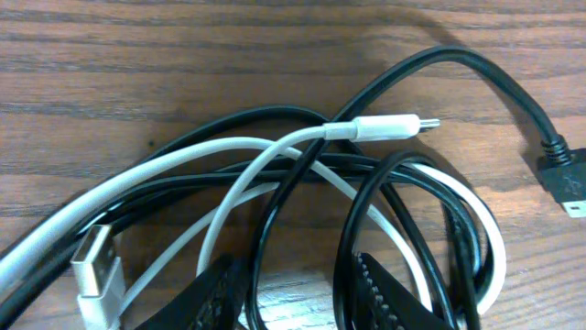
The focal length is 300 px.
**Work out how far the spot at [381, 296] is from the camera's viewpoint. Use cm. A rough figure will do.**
about 7 centimeters

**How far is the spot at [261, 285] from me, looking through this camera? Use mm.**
about 99 millimeters

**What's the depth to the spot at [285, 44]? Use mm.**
about 96 millimeters

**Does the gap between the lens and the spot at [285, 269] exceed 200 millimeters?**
no

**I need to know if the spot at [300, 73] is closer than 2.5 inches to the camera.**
no

